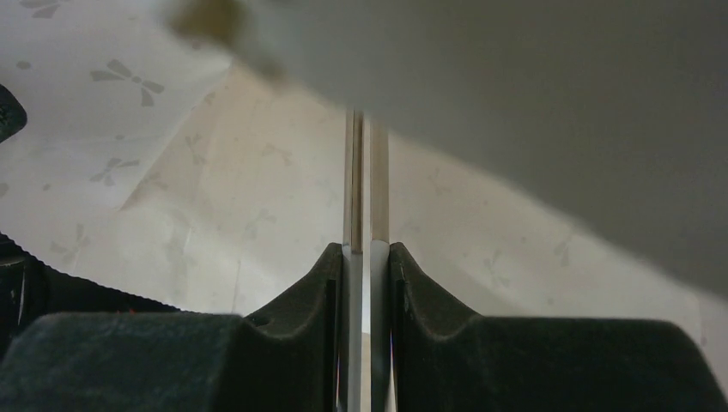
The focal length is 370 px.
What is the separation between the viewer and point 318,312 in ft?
0.264

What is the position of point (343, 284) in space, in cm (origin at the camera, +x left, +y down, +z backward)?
(0.8, 2.2, -11.1)

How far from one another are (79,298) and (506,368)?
32.0 centimetres

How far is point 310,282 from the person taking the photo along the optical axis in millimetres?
100

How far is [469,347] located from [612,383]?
0.012 metres

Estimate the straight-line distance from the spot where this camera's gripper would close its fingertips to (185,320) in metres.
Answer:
0.116

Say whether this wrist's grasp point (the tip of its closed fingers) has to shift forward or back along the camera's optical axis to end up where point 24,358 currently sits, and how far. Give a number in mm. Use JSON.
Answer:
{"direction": "back", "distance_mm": 117}

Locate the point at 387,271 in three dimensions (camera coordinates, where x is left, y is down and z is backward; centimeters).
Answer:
(-0.5, 2.0, -12.1)

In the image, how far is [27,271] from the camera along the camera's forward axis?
234mm

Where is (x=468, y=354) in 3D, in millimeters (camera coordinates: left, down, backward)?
(-9, 13, -35)

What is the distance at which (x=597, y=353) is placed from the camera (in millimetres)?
32

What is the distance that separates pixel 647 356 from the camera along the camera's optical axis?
32 millimetres

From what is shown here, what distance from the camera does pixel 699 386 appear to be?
32 mm

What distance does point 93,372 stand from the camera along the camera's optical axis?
3.1 centimetres

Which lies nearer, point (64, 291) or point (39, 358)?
point (39, 358)

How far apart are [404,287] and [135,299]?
27.6 centimetres

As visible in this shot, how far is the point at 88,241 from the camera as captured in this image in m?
0.310

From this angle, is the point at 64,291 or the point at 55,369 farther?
the point at 64,291

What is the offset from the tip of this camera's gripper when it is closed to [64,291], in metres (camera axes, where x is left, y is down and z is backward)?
(0.210, 0.040, -0.103)

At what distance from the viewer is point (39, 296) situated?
240mm

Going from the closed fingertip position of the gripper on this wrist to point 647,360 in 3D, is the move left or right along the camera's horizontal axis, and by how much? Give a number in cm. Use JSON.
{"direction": "right", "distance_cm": 2.6}

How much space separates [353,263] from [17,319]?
0.761 ft

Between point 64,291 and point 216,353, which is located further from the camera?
point 64,291
